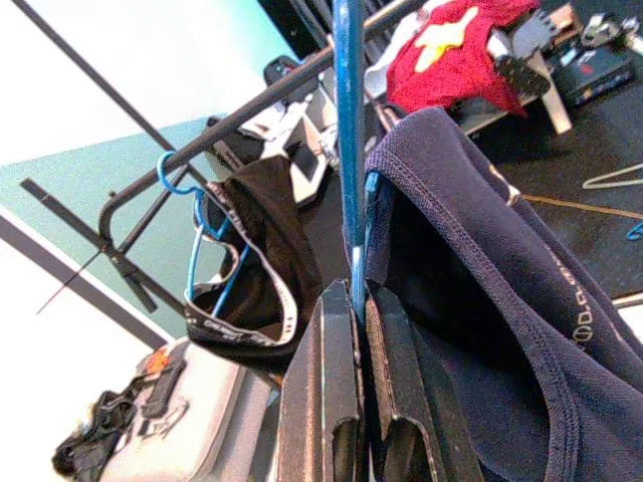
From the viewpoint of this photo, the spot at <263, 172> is 648 millimetres away.
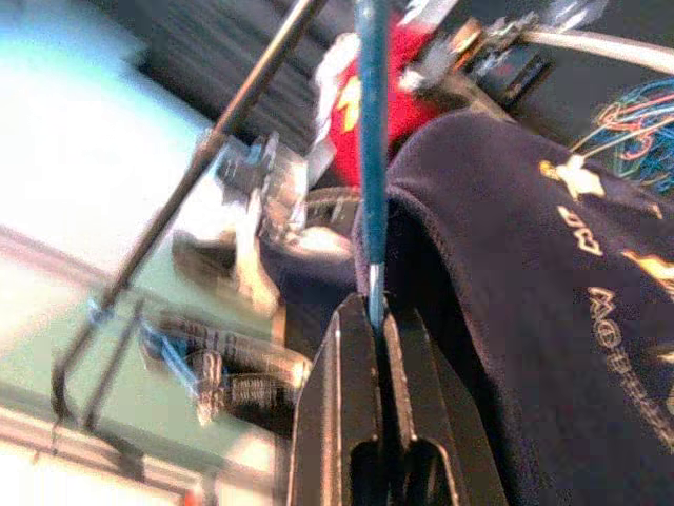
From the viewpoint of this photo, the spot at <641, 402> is 135 millimetres away.
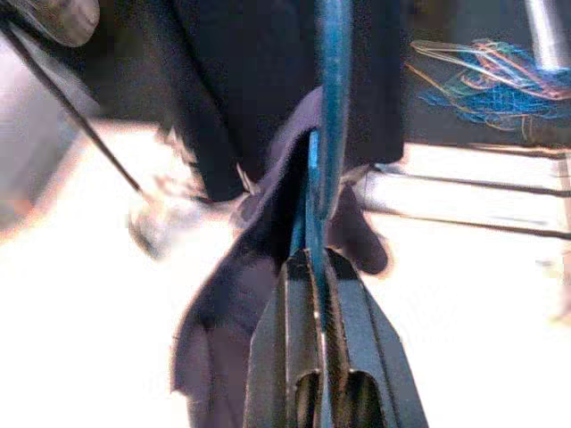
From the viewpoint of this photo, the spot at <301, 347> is 72 millimetres away.
